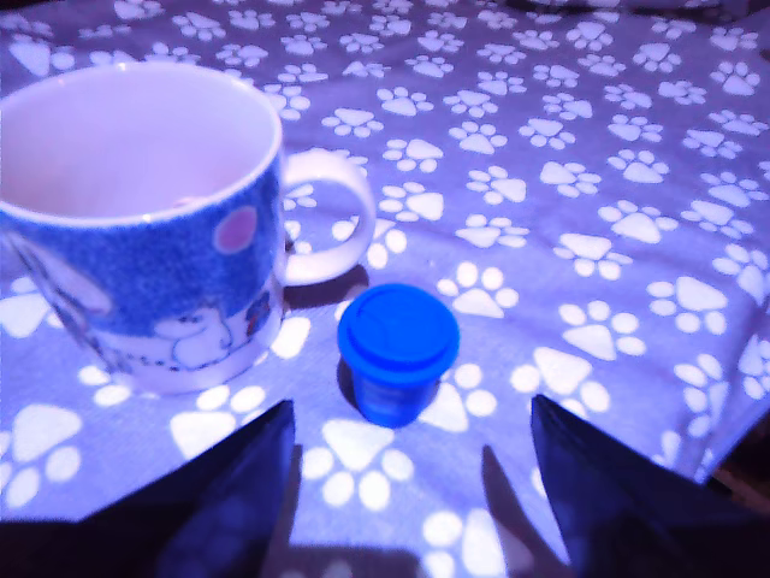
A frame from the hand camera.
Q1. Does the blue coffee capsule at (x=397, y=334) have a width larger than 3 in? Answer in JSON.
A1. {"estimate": false}

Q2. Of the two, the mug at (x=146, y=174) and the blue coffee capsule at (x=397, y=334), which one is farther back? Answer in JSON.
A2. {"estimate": "mug"}

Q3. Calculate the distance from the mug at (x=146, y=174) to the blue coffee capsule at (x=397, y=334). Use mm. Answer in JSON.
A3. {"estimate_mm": 113}

